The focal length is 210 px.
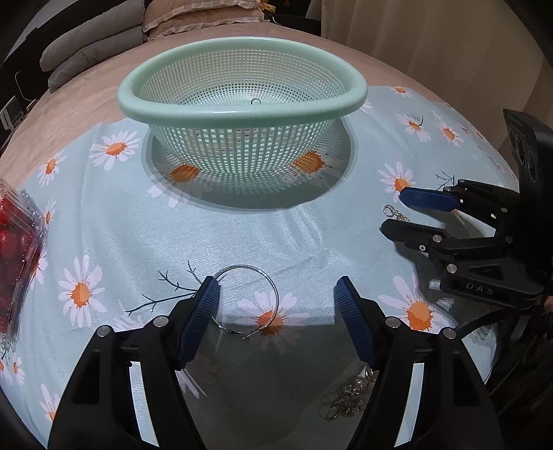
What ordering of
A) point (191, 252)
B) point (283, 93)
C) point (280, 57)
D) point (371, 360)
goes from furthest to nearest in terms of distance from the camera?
point (283, 93) → point (280, 57) → point (191, 252) → point (371, 360)

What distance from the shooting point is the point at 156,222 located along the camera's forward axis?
0.14 metres

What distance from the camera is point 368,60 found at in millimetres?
477

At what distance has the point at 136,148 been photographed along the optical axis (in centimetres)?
16.8

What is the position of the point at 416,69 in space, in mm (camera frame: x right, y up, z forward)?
(765, 844, 727)

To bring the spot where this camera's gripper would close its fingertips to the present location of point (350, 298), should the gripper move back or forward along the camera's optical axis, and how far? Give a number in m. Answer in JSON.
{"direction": "back", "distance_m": 0.034}

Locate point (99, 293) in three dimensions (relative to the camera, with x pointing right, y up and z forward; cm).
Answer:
(-12.0, -4.6, 10.2)

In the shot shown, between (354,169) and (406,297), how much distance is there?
12.0 centimetres

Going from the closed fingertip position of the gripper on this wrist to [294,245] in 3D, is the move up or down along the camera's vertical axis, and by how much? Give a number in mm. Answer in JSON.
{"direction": "up", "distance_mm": 21}

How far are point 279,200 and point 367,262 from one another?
0.256ft

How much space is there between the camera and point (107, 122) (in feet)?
0.63

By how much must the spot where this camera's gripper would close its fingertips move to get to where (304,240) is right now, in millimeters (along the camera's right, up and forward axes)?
(20, 25, 12)

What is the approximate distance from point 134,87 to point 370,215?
21.8cm

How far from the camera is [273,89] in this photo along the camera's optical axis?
0.749ft

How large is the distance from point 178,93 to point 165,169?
0.11 meters

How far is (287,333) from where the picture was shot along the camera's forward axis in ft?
0.36

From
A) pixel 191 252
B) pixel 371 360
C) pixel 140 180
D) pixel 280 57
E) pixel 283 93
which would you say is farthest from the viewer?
pixel 283 93

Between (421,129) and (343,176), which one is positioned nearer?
(343,176)

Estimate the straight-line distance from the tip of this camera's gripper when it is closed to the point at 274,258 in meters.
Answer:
0.01

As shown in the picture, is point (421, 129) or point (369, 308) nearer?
point (369, 308)

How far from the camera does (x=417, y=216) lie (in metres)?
0.17

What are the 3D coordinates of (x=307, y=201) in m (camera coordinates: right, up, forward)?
(0.024, 0.018, 0.159)

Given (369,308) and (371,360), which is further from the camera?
(369,308)

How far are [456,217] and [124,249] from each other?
1.007 ft

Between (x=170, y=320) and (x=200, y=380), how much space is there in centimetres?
4.8

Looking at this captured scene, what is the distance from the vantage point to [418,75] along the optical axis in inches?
29.22

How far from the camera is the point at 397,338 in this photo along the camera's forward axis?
0.06 metres
